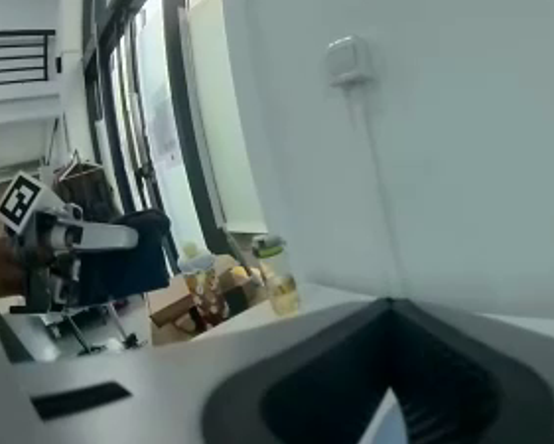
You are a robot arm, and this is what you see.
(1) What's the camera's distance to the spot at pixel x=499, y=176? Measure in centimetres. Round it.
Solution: 39 centimetres
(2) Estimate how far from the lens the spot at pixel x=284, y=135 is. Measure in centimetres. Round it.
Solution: 74 centimetres
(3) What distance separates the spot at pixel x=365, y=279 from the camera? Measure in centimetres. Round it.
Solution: 70 centimetres
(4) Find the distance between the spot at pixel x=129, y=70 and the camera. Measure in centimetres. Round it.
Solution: 227 centimetres
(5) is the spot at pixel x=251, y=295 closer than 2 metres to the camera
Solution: yes
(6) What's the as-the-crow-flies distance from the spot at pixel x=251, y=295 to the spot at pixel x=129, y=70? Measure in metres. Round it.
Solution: 2.23 metres
